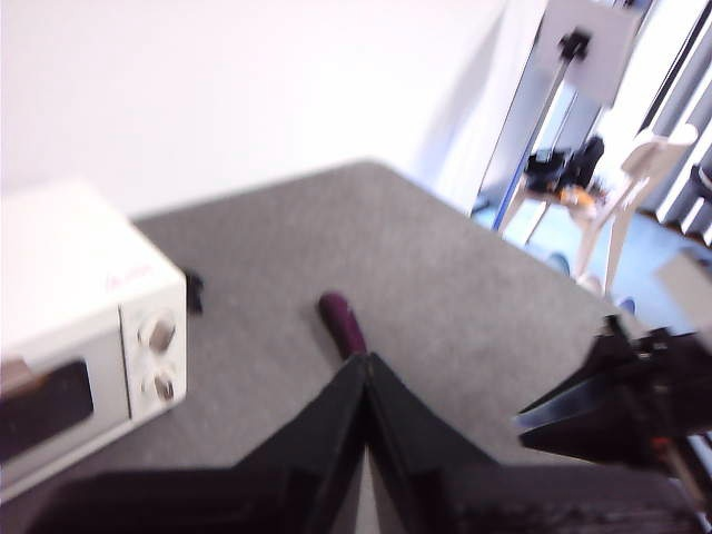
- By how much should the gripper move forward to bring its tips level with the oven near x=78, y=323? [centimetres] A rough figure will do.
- approx. 26 cm
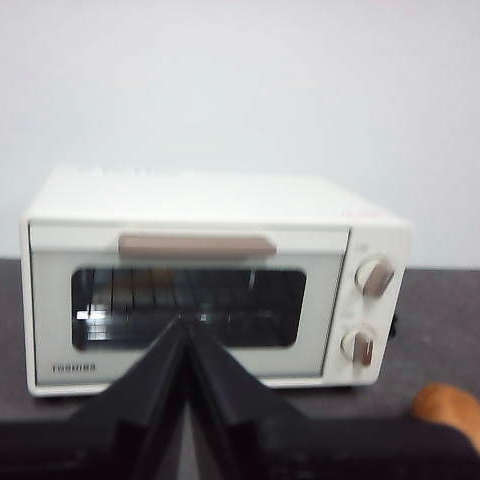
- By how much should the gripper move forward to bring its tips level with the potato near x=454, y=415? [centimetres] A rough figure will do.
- approx. 22 cm
